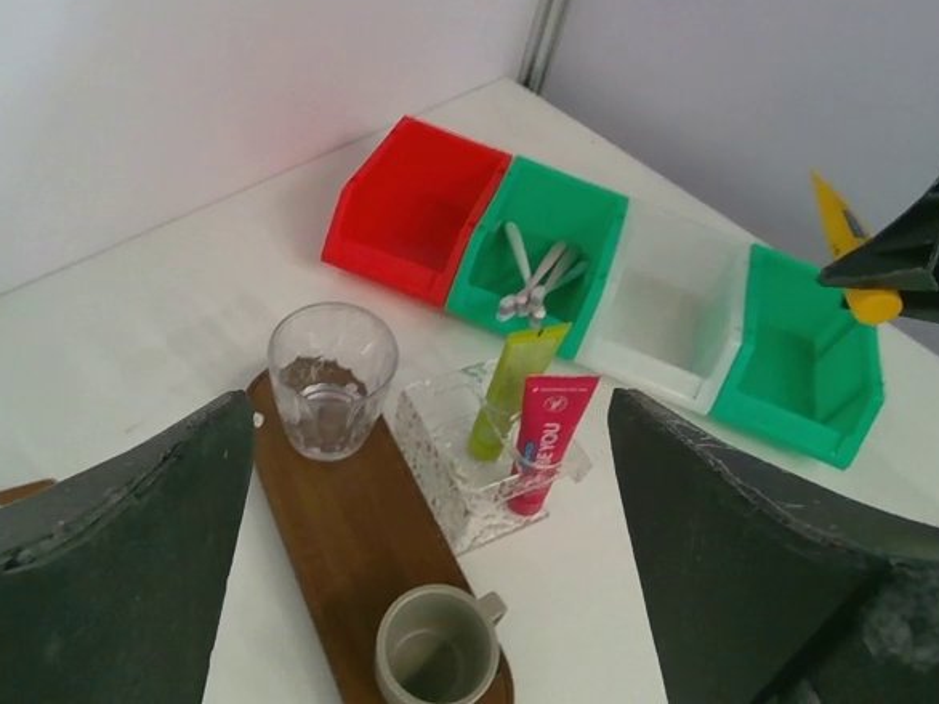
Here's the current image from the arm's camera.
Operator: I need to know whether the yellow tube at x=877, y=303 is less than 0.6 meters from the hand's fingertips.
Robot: Yes
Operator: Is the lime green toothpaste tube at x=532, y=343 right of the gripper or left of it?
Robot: Right
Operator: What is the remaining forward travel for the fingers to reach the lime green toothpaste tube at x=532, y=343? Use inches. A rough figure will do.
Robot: 7 inches
